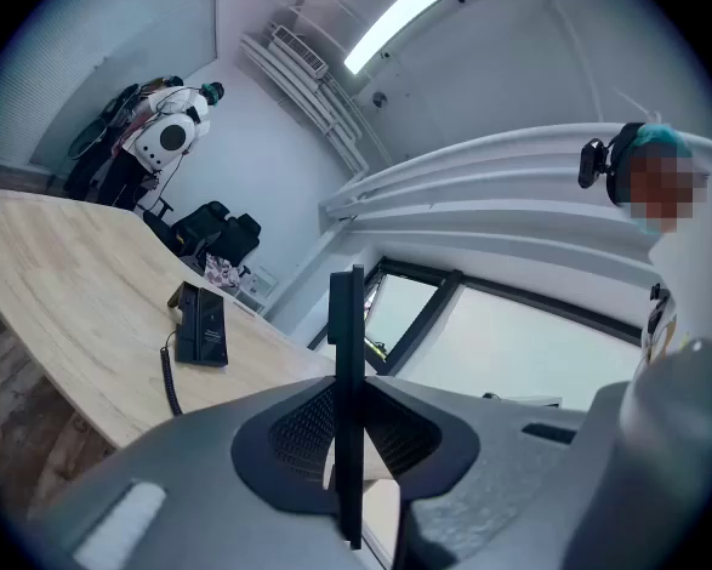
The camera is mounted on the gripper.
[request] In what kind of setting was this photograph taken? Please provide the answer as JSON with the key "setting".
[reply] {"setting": "indoor office room"}
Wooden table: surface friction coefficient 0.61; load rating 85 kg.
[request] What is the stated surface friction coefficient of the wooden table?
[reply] The stated surface friction coefficient of the wooden table is 0.61.
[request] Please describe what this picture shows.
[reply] The picture is a wide-angle, tilted view of a room with a table, some chairs, windows and people wearing equipment, with part of a gripper in the foreground.
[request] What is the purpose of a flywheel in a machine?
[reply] A flywheel stores rotational energy and helps to keep the speed of a machine steady.
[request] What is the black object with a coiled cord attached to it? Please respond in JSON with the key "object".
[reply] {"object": "desk telephone"}
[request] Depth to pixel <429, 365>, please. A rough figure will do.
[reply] Around 1.1 m.
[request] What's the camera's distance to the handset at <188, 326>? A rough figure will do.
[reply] Around 0.3 m.
